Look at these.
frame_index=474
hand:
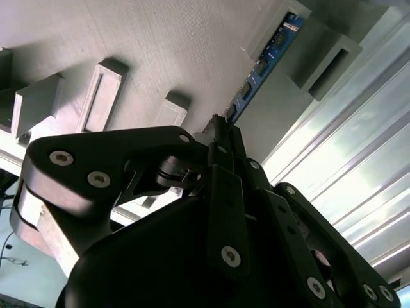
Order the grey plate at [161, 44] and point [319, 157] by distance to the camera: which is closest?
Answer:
The nearer one is the grey plate at [161, 44].
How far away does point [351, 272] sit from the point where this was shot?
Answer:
It's 3.4 in away.
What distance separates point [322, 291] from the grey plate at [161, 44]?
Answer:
6.0 in or so.
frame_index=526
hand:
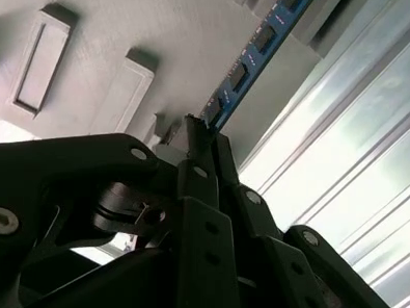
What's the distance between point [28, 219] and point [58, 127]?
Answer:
Straight line: 6.9 in.
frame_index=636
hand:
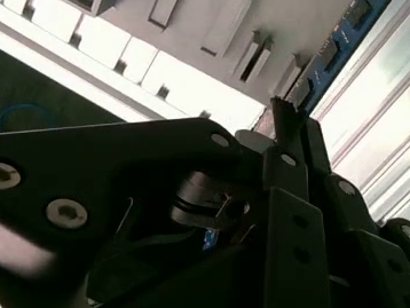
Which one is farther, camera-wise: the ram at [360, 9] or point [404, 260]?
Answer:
I think the ram at [360, 9].
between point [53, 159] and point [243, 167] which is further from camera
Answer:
The farther one is point [243, 167].
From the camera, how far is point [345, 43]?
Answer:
Close to 6.0 in.
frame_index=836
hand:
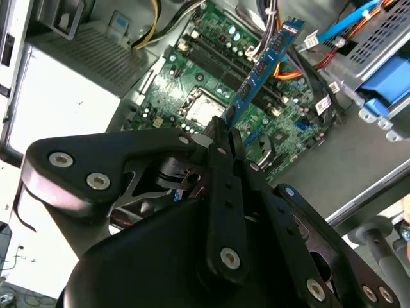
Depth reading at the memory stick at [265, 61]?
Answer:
Somewhere near 5.8 in.
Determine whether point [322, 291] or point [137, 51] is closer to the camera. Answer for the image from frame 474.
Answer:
That's point [322, 291].
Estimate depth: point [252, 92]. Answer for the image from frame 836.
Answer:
5.9 in from the camera.
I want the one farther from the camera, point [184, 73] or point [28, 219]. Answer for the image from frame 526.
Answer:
The farther one is point [184, 73].
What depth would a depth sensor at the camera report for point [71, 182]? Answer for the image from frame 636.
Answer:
It's 3.3 in away.
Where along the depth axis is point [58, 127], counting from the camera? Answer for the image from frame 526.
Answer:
Its depth is about 9.4 in.
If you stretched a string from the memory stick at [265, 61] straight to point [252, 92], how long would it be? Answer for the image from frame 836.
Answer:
That's roughly 0.8 in.
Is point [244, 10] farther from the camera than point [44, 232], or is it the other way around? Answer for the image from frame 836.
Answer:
It would be point [244, 10].
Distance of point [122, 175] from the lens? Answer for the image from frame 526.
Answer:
Depth: 4.2 in.
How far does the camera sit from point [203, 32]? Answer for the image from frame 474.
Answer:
Maybe 6.1 in.
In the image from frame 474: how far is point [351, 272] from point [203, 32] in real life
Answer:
I get 5.6 in.
